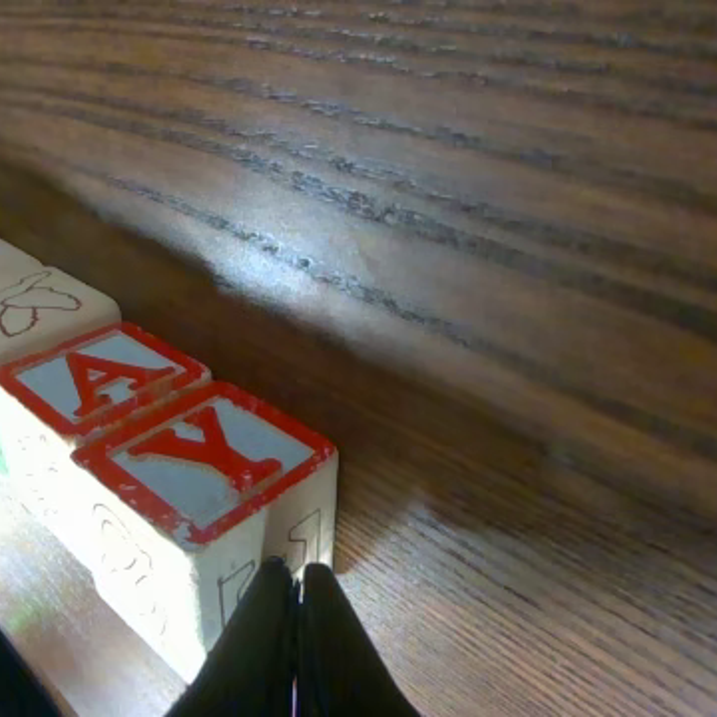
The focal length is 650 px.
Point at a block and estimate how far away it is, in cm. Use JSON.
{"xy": [206, 480], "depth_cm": 9.4}
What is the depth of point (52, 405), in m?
0.106
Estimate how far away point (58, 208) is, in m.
0.137
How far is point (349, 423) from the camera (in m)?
0.096
